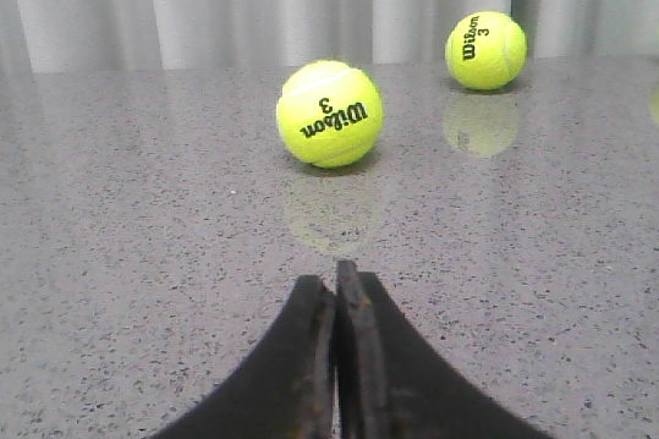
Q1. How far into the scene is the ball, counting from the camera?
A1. ~14.1 inches

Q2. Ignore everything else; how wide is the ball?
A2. ~2.6 inches

